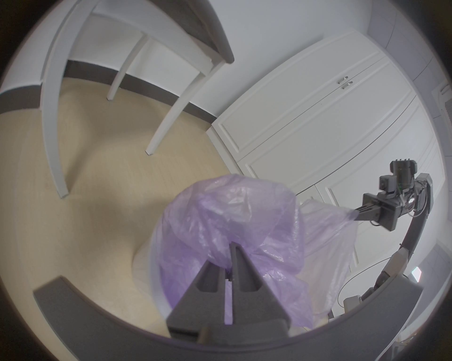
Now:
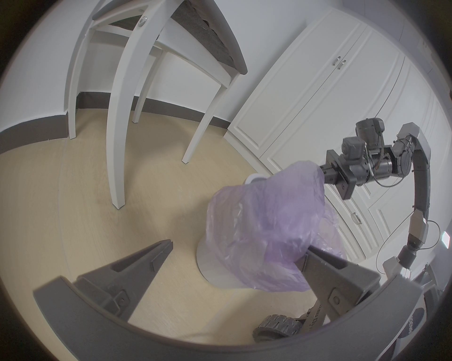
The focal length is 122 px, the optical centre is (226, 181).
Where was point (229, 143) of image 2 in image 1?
[210, 139]
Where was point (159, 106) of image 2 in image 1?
[141, 86]
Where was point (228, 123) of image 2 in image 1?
[214, 118]
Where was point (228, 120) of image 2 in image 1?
[215, 115]
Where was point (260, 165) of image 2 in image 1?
[236, 169]
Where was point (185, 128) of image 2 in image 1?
[163, 114]
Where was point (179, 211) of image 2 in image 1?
[124, 210]
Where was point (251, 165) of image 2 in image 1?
[227, 168]
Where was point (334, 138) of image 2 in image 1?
[319, 157]
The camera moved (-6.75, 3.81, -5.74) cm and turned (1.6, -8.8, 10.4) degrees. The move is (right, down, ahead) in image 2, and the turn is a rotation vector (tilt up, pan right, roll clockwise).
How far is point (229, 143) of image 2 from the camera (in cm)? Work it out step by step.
In image 1: (210, 139)
Lens distortion: small
Corrected for the turn = (210, 139) rotated by (-1.6, 8.8, -10.4) degrees = (222, 145)
Disparity in x = 222 - 229 = -7 px, too small to triangulate
Depth ~ 106.1 cm
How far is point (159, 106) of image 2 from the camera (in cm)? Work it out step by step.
In image 1: (141, 86)
Lens distortion: too large to triangulate
Depth ~ 67.4 cm
